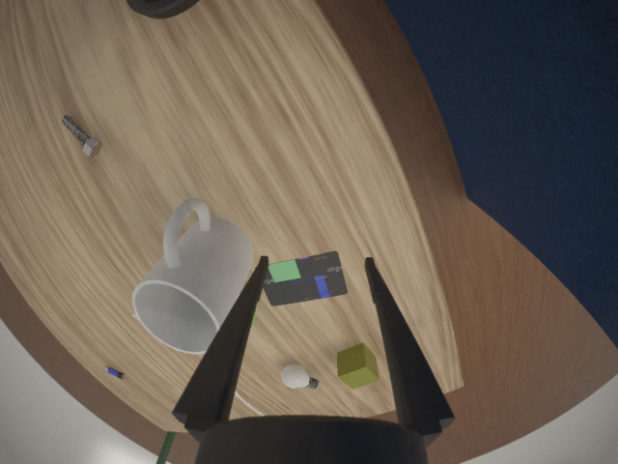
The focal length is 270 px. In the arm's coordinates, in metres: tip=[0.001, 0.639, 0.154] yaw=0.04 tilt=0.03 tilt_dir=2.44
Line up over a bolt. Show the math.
Bolt: at (82, 136)
Going straight down, the gripper lands at: (319, 217)
Gap right in the picture: about -0.243 m
Gap up in the picture: about 0.096 m
Picture right, in the arm's axes = (cos(yaw), sin(yaw)) = (cos(0.04), sin(0.04)) = (0.999, 0.040)
Picture up, in the arm's axes = (-sin(yaw), cos(yaw)) = (-0.040, 0.999)
Move = gap right * picture right + gap up * picture up = -0.243 * (0.999, 0.040) + 0.096 * (-0.040, 0.999) = (-0.247, 0.086) m
Goal = tip + move = (0.001, 0.639) + (-0.247, 0.086) = (-0.246, 0.725) m
Length of the move = sqrt((-0.247)^2 + 0.086^2) = 0.262 m
Already lined up (within 0.02 m)? 0.262 >= 0.02, so no
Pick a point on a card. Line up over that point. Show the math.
Card: at (304, 279)
Going straight down, the gripper lands at: (319, 217)
Gap right in the picture: about -0.014 m
Gap up in the picture: about -0.070 m
Picture right, in the arm's axes = (cos(yaw), sin(yaw)) = (cos(0.04), sin(0.04)) = (0.999, 0.040)
Picture up, in the arm's axes = (-sin(yaw), cos(yaw)) = (-0.040, 0.999)
Move = gap right * picture right + gap up * picture up = -0.014 * (0.999, 0.040) + (-0.070) * (-0.040, 0.999) = (-0.011, -0.070) m
Goal = tip + move = (0.001, 0.639) + (-0.011, -0.070) = (-0.010, 0.569) m
Length of the move = sqrt((-0.011)^2 + (-0.070)^2) = 0.071 m
Already lined up (within 0.02 m)? 0.071 >= 0.02, so no
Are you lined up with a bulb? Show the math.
Bulb: at (297, 378)
Going straight down, the gripper lands at: (319, 217)
Gap right in the picture: about -0.022 m
Gap up in the picture: about -0.211 m
Picture right, in the arm's axes = (cos(yaw), sin(yaw)) = (cos(0.04), sin(0.04)) = (0.999, 0.040)
Picture up, in the arm's axes = (-sin(yaw), cos(yaw)) = (-0.040, 0.999)
Move = gap right * picture right + gap up * picture up = -0.022 * (0.999, 0.040) + (-0.211) * (-0.040, 0.999) = (-0.014, -0.212) m
Goal = tip + move = (0.001, 0.639) + (-0.014, -0.212) = (-0.013, 0.427) m
Length of the move = sqrt((-0.014)^2 + (-0.212)^2) = 0.212 m
Lined up (within 0.02 m)? 0.212 >= 0.02, so no
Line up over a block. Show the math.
Block: at (357, 366)
Going straight down, the gripper lands at: (319, 217)
Gap right in the picture: about 0.049 m
Gap up in the picture: about -0.171 m
Picture right, in the arm's axes = (cos(yaw), sin(yaw)) = (cos(0.04), sin(0.04)) = (0.999, 0.040)
Picture up, in the arm's axes = (-sin(yaw), cos(yaw)) = (-0.040, 0.999)
Move = gap right * picture right + gap up * picture up = 0.049 * (0.999, 0.040) + (-0.171) * (-0.040, 0.999) = (0.056, -0.169) m
Goal = tip + move = (0.001, 0.639) + (0.056, -0.169) = (0.057, 0.470) m
Length of the move = sqrt(0.056^2 + (-0.169)^2) = 0.178 m
Already lined up (within 0.02 m)? 0.178 >= 0.02, so no
